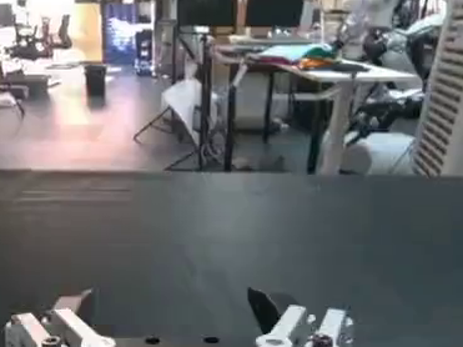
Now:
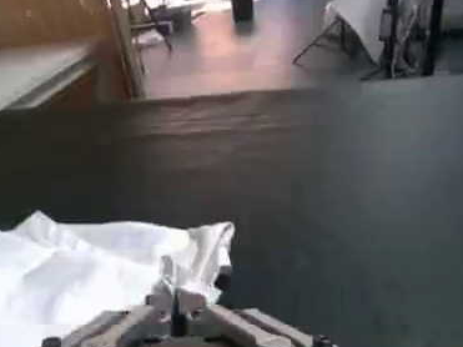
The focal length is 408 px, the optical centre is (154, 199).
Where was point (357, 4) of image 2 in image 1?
[185, 97]
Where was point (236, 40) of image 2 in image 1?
[87, 112]
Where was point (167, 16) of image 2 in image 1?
[24, 81]
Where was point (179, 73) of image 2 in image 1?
[29, 137]
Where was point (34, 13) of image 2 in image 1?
out of view
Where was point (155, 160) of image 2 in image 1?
out of view
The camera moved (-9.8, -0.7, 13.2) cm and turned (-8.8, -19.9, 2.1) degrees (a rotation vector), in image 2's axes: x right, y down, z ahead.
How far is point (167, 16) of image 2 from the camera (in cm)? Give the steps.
Match in image 1: (24, 81)
Lens distortion: small
Without the rotation = (24, 81) rotated by (8.8, 19.9, -2.1) degrees = (162, 19)
Disparity in x = 162 - 167 = -5 px, too small to triangulate
Depth: about 522.1 cm
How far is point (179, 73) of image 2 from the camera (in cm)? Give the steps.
Match in image 1: (29, 137)
Lens distortion: small
Without the rotation = (29, 137) rotated by (8.8, 19.9, -2.1) degrees = (170, 77)
Disparity in x = 170 - 179 = -9 px, too small to triangulate
Depth: about 359.0 cm
